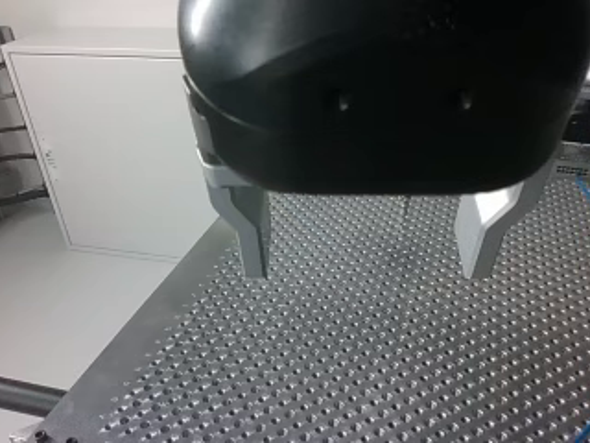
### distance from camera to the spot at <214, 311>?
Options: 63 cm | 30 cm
63 cm

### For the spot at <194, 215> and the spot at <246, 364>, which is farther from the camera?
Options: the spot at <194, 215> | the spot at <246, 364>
the spot at <194, 215>

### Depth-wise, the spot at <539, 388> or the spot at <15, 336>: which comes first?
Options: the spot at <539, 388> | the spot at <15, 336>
the spot at <539, 388>

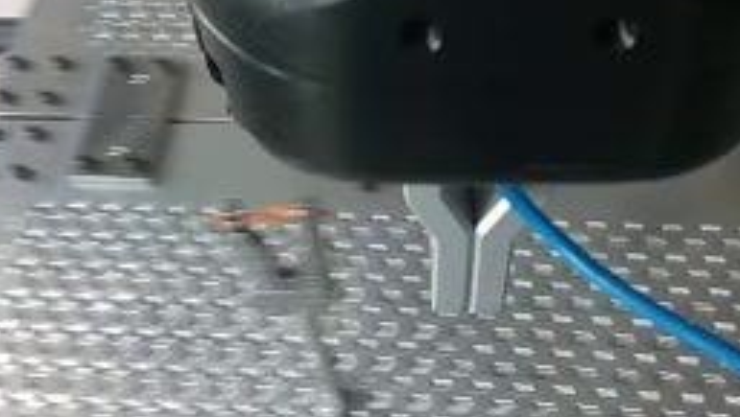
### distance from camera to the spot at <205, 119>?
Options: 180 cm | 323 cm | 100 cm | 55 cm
55 cm

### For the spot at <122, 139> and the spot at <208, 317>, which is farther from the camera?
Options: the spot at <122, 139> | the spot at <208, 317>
the spot at <122, 139>

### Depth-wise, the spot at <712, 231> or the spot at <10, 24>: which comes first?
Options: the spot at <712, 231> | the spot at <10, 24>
the spot at <712, 231>

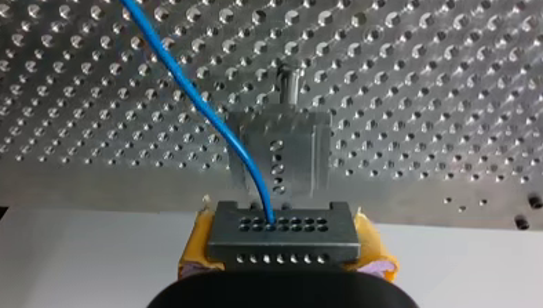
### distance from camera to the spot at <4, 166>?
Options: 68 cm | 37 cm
37 cm

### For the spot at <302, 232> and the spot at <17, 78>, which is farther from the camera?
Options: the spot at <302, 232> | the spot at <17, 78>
the spot at <17, 78>

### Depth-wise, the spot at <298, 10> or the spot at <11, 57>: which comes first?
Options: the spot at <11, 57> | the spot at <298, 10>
the spot at <298, 10>

